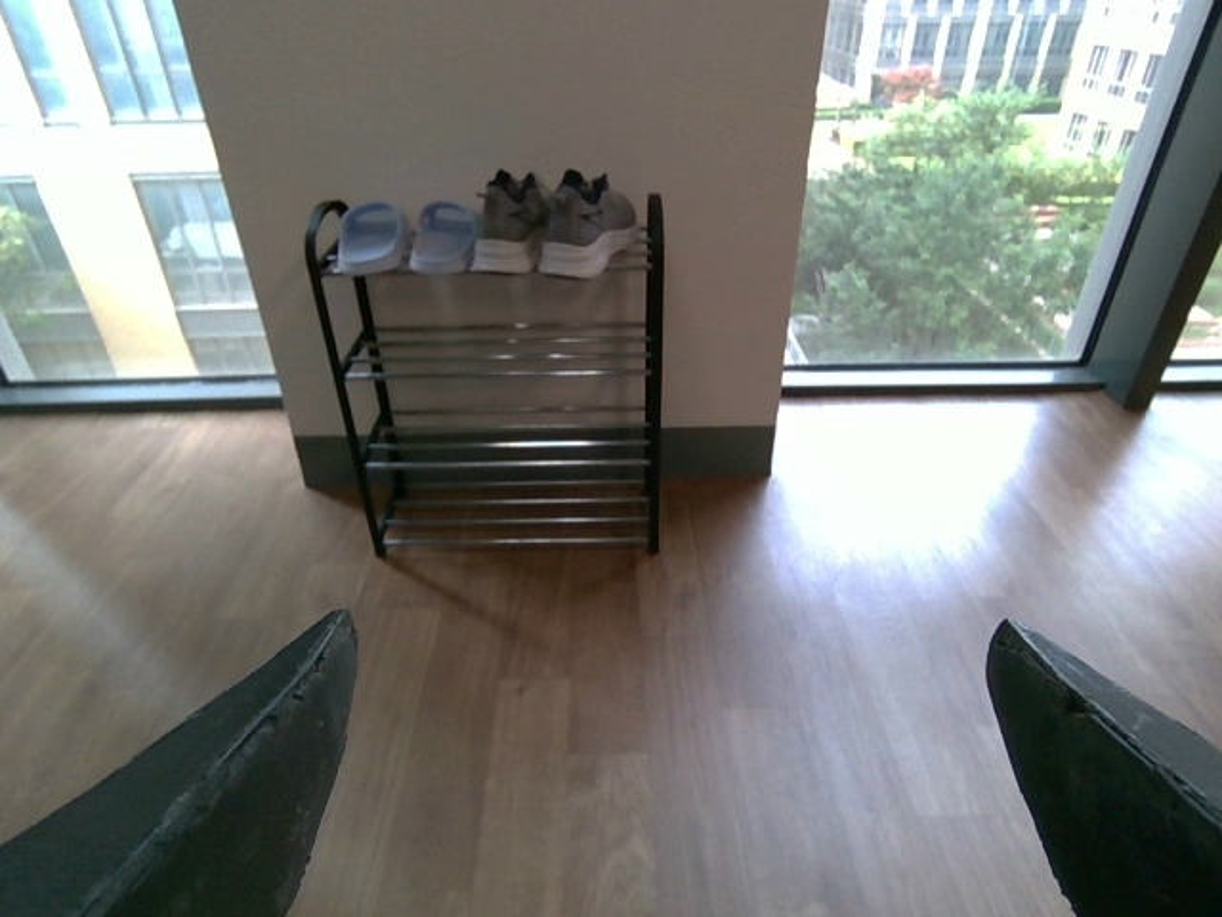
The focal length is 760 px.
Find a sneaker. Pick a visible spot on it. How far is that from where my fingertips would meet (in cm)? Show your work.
Where the fingertips would meet: pixel (671, 638), depth ≈ 10.0 cm
Sneaker: pixel (592, 224), depth ≈ 106.7 cm
Ahead = object depth - fingertip depth = 106.7 - 10.0 = 96.7 cm
Right of the fingertips ≈ -3.4 cm
Down from the fingertips ≈ -36.4 cm
Total distance = sqrt(ahead^2 + right^2 + down^2) = sqrt(96.7^2 + (-3.4)^2 + (-36.4)^2) = 103.4 cm
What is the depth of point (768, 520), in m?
1.357
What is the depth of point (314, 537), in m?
1.327
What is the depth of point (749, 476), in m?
1.477
